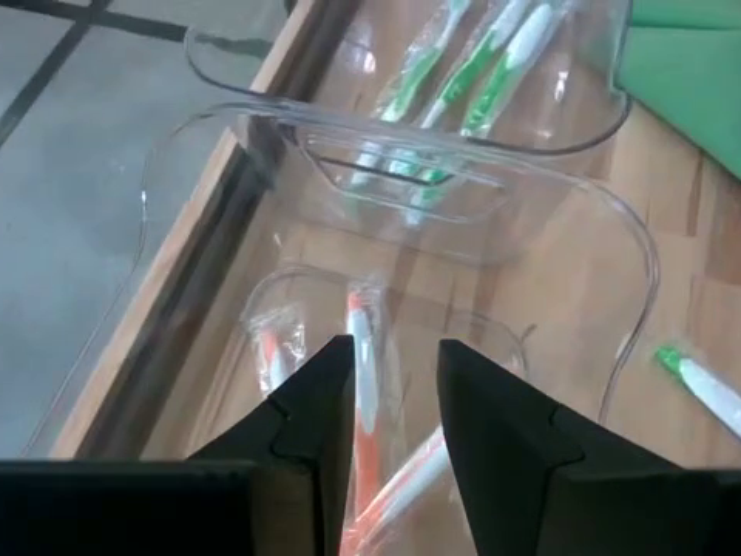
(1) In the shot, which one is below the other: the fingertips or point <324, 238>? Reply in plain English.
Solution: The fingertips appear below point <324, 238> in the shot.
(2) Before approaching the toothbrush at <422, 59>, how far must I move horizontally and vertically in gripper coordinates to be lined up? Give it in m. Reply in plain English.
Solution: The in-plane displacement from the gripper axis to the toothbrush at <422, 59> amounts to 0.032m to the right and 0.079m up.
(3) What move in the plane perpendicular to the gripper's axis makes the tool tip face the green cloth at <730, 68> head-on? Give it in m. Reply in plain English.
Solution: Lining up the fingers on the green cloth at <730, 68> means moving them 0.193m to the right and 0.072m up.
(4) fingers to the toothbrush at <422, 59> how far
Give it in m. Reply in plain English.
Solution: The gap between the jaw tips and the toothbrush at <422, 59> is about 0.253m.
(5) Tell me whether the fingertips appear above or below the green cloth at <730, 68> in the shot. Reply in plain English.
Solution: In the shot, the fingertips are below the green cloth at <730, 68>.
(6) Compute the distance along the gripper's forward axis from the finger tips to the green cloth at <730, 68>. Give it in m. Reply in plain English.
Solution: For the fingertips to be even with the green cloth at <730, 68>, the arm must advance 0.192m.
